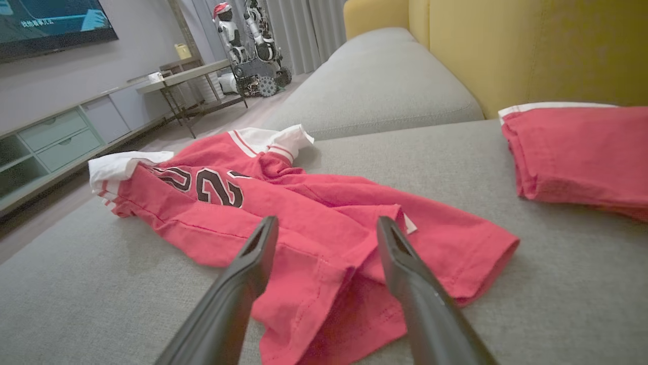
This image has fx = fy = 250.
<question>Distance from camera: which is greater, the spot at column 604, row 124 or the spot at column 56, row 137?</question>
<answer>the spot at column 56, row 137</answer>
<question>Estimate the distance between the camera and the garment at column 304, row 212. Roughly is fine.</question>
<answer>19 centimetres</answer>
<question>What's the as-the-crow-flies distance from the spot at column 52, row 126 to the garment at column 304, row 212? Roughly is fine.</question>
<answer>229 centimetres</answer>
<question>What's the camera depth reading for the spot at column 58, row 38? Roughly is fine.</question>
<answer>177 centimetres</answer>
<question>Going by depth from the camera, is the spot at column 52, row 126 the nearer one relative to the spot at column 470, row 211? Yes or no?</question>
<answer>no</answer>
